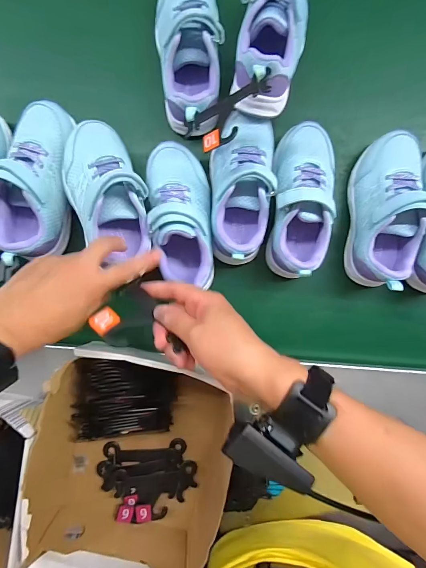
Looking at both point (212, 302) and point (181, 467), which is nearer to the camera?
point (212, 302)

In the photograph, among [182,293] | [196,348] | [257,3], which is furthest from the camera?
[257,3]

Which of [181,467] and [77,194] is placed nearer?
[77,194]

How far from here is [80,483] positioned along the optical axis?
40.6 cm

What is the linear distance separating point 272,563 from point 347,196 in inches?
16.78

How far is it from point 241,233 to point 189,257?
2.93 inches

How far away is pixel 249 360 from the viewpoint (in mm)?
251

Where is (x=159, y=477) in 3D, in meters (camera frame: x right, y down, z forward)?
(-0.068, 0.247, 0.406)

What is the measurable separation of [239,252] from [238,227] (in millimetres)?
58

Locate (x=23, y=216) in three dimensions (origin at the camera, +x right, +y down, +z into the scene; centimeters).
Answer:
(-24.1, -8.6, 40.6)

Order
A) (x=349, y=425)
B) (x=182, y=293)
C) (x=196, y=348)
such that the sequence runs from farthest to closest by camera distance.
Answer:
1. (x=182, y=293)
2. (x=196, y=348)
3. (x=349, y=425)

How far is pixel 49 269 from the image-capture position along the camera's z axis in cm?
27.2

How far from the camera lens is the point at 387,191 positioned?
372 millimetres

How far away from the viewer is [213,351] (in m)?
0.258

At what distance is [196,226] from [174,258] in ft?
0.246

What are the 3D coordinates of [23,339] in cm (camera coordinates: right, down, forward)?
(-14.9, 4.4, 25.1)

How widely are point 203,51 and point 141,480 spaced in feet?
1.709

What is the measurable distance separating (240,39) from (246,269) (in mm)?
260

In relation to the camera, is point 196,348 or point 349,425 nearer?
point 349,425

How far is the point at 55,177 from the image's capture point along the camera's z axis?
0.373 meters

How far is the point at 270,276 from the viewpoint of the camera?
0.432 metres

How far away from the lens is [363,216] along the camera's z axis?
39.1cm

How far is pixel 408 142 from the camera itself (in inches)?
15.27
